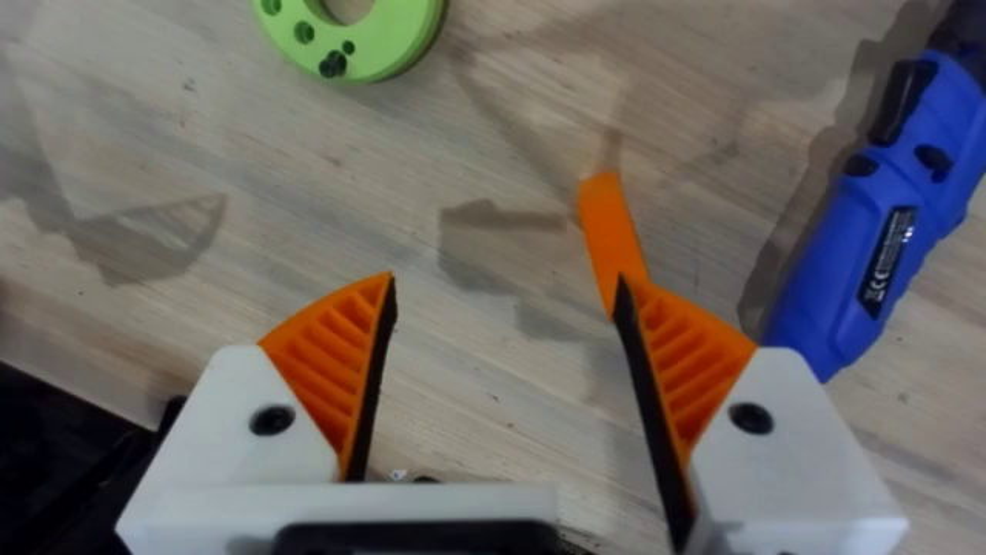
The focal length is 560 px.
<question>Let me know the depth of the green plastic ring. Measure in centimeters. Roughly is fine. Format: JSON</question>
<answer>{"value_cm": 26}</answer>
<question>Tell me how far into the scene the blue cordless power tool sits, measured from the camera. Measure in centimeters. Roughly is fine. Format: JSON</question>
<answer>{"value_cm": 23}</answer>
